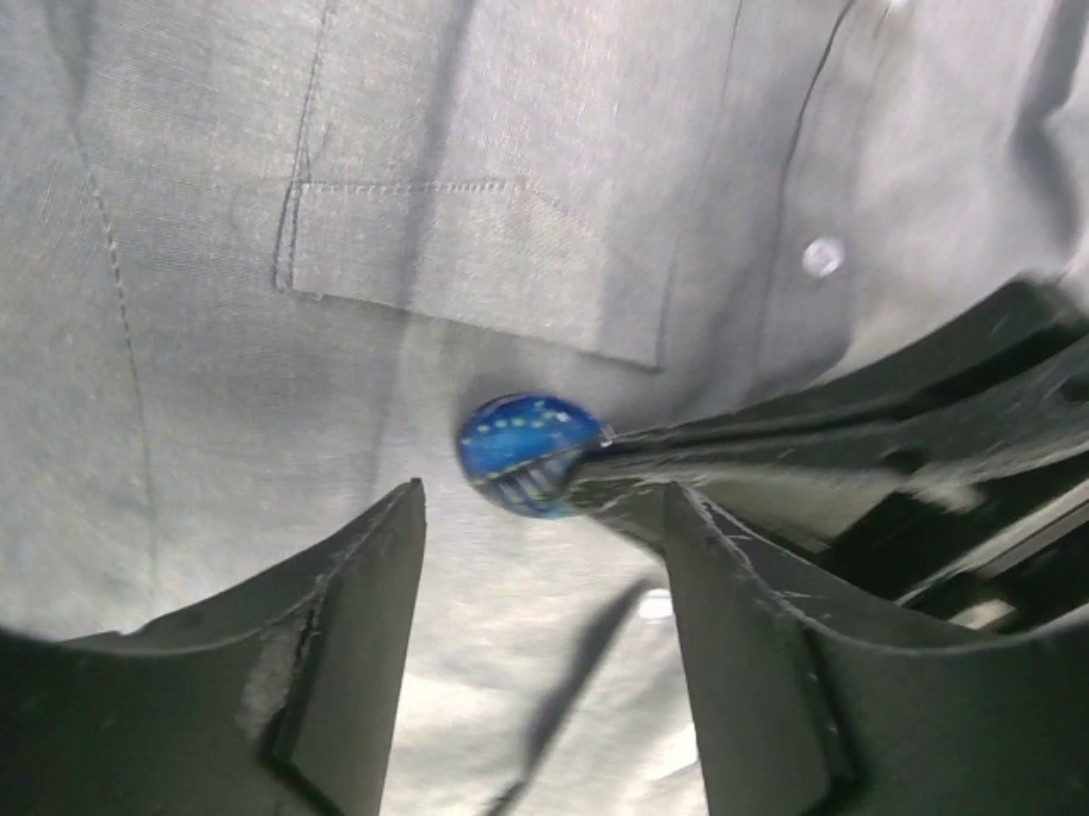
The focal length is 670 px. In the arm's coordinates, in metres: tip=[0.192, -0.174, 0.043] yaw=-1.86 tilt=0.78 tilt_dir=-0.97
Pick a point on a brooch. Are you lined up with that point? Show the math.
Brooch: pixel (530, 454)
Going straight down, the gripper lands at: (494, 460)
Error right in the image ≈ 0.007 m
Error up in the image ≈ 0.002 m
Image right, in the arm's axes = (cos(yaw), sin(yaw)) = (cos(-1.86), sin(-1.86)) = (-0.285, -0.958)
Image up, in the arm's axes = (-sin(yaw), cos(yaw)) = (0.958, -0.285)
Move = error right × image right + error up × image up = 0.007 × (-0.285, -0.958) + 0.002 × (0.958, -0.285) = (0.000, -0.007) m
New position = tip + move = (0.192, -0.174) + (0.000, -0.007) = (0.192, -0.181) m
Distance to move = √(0.000² + (-0.007)²) = 0.007 m
Lined up (within 0.02 m)? 0.007 < 0.02, so yes
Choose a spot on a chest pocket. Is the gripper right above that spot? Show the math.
Chest pocket: pixel (496, 257)
Going straight down, the gripper lands at: (494, 460)
Error right in the image ≈ 0.005 m
Error up in the image ≈ 0.050 m
Image right, in the arm's axes = (cos(yaw), sin(yaw)) = (cos(-1.86), sin(-1.86)) = (-0.285, -0.958)
Image up, in the arm's axes = (-sin(yaw), cos(yaw)) = (0.958, -0.285)
Move = error right × image right + error up × image up = 0.005 × (-0.285, -0.958) + 0.050 × (0.958, -0.285) = (0.046, -0.019) m
New position = tip + move = (0.192, -0.174) + (0.046, -0.019) = (0.238, -0.193) m
Distance to move = √(0.046² + (-0.019)²) = 0.050 m
Lined up (within 0.02 m)? 0.050 ≥ 0.02, so no
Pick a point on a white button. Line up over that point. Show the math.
White button: pixel (824, 257)
Going straight down, the gripper lands at: (494, 460)
Error right in the image ≈ 0.132 m
Error up in the image ≈ 0.043 m
Image right, in the arm's axes = (cos(yaw), sin(yaw)) = (cos(-1.86), sin(-1.86)) = (-0.285, -0.958)
Image up, in the arm's axes = (-sin(yaw), cos(yaw)) = (0.958, -0.285)
Move = error right × image right + error up × image up = 0.132 × (-0.285, -0.958) + 0.043 × (0.958, -0.285) = (0.004, -0.139) m
New position = tip + move = (0.192, -0.174) + (0.004, -0.139) = (0.196, -0.313) m
Distance to move = √(0.004² + (-0.139)²) = 0.139 m
Lined up to begin with (within 0.02 m)? 0.139 ≥ 0.02, so no
